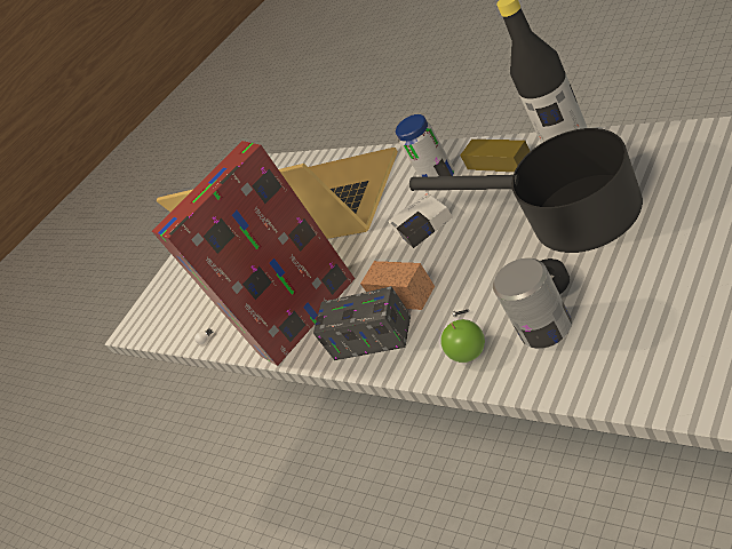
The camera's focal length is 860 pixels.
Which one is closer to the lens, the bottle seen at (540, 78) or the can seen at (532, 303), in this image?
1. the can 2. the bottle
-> 1.
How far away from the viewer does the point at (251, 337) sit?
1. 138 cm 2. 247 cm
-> 1.
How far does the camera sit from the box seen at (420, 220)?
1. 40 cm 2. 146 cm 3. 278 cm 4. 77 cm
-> 2.
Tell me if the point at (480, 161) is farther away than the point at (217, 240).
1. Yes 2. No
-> 1.
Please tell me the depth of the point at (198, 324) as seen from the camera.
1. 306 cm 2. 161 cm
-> 2.
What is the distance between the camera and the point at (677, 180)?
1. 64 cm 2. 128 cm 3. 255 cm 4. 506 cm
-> 2.
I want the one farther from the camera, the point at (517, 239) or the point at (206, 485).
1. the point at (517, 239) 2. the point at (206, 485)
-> 2.
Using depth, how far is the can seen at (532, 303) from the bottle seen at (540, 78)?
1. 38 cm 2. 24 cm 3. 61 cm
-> 1.
